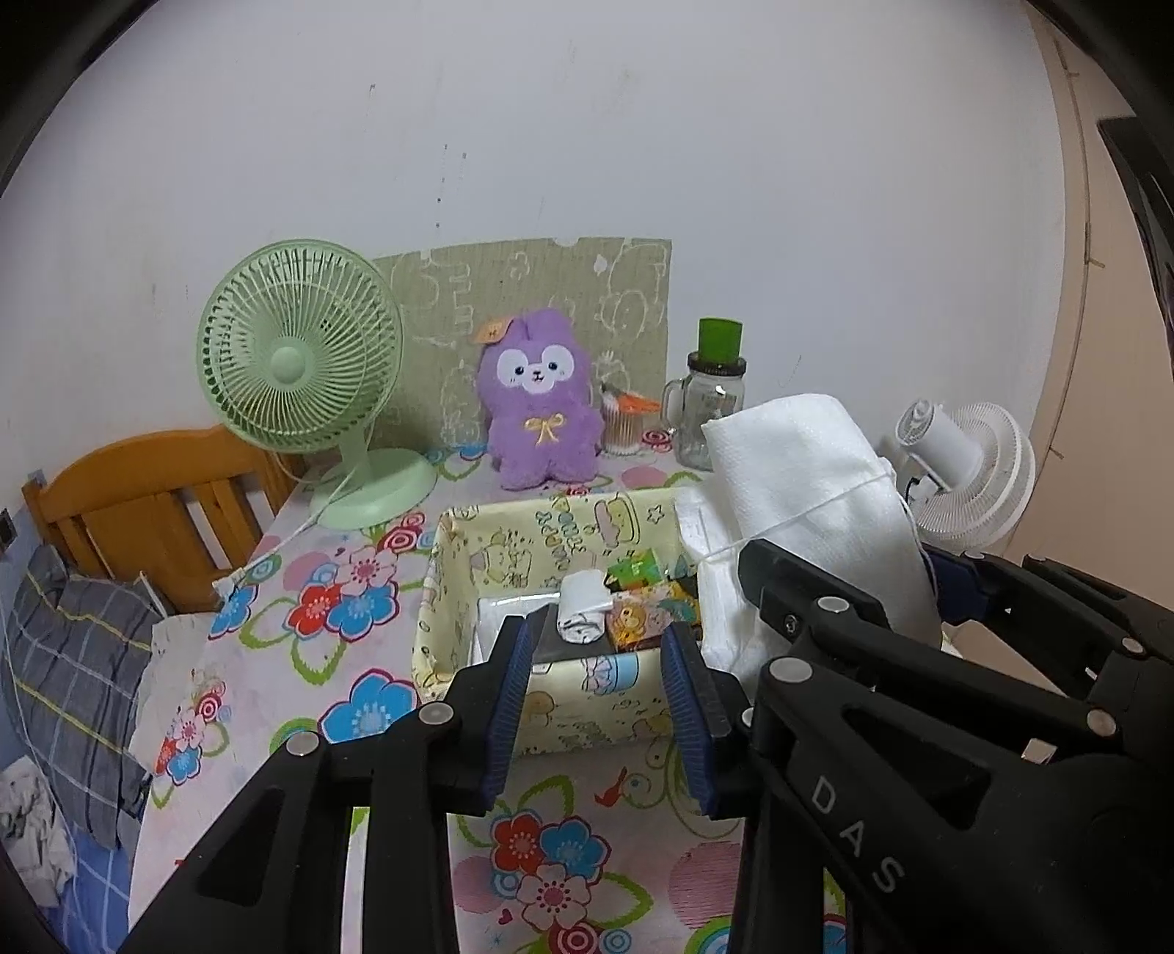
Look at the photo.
Query: If this image were projected onto a thin translucent screen, which side of the green lid would the green desk fan seem to be on, left or right, to someone standing behind the screen?
Result: right
Query: A helper must lay a rope straight from the camera to one object. Which requires the longest rope, the green lid or the green desk fan?
Result: the green lid
Query: To pan the camera from the green lid toward the green desk fan, which way should it turn, left or right?
Result: left
